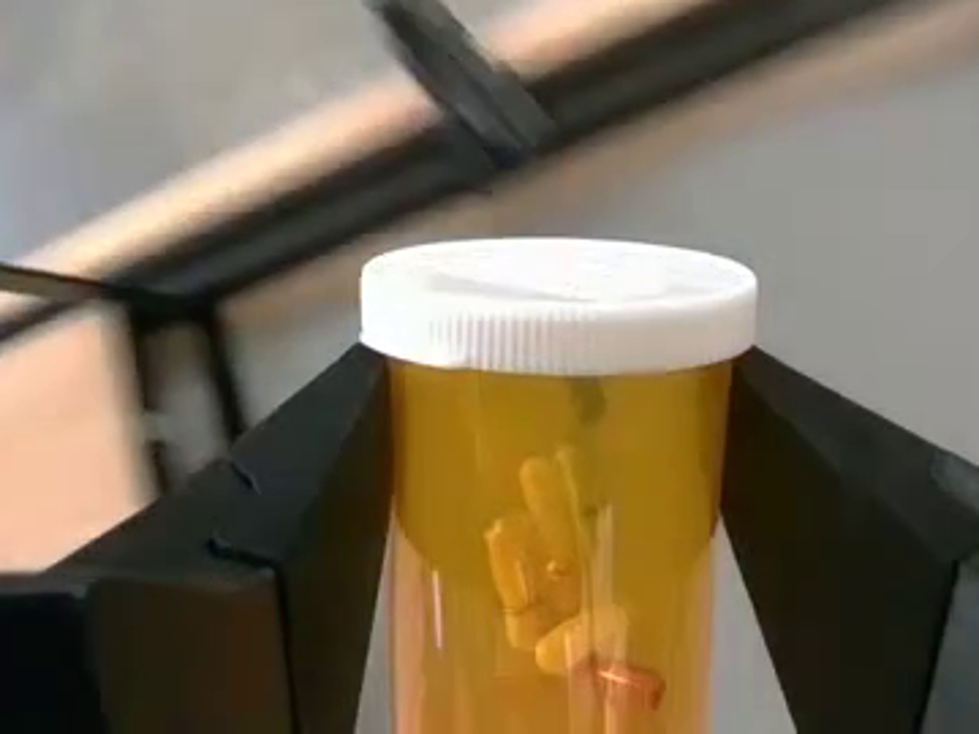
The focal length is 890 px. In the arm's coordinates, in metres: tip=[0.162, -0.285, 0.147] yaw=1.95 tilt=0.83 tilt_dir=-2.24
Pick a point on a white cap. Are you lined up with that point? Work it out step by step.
White cap: pixel (558, 300)
Where the gripper would land if lowered vertically: (572, 392)
Error right in the picture ≈ 0.009 m
Error up in the picture ≈ 0.005 m
Picture right, in the arm's axes = (cos(yaw), sin(yaw)) = (cos(1.95), sin(1.95)) = (-0.370, 0.929)
Picture up, in the arm's axes = (-sin(yaw), cos(yaw)) = (-0.929, -0.370)
Move = error right × picture right + error up × picture up = 0.009 × (-0.370, 0.929) + 0.005 × (-0.929, -0.370) = (-0.008, 0.007) m
New position = tip + move = (0.162, -0.285) + (-0.008, 0.007) = (0.154, -0.278) m
Length of the move = √((-0.008)² + 0.007²) = 0.011 m
Lined up (within 0.02 m)? 0.011 < 0.02, so yes
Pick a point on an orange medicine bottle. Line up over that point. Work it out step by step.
Orange medicine bottle: pixel (558, 531)
Where the gripper would land if lowered vertically: (572, 392)
Error right in the picture ≈ 0.005 m
Error up in the picture ≈ -0.017 m
Picture right, in the arm's axes = (cos(yaw), sin(yaw)) = (cos(1.95), sin(1.95)) = (-0.370, 0.929)
Picture up, in the arm's axes = (-sin(yaw), cos(yaw)) = (-0.929, -0.370)
Move = error right × picture right + error up × picture up = 0.005 × (-0.370, 0.929) + (-0.017) × (-0.929, -0.370) = (0.014, 0.011) m
New position = tip + move = (0.162, -0.285) + (0.014, 0.011) = (0.176, -0.274) m
Length of the move = √(0.014² + 0.011²) = 0.018 m
Lined up before moving (within 0.02 m)? 0.018 < 0.02, so yes
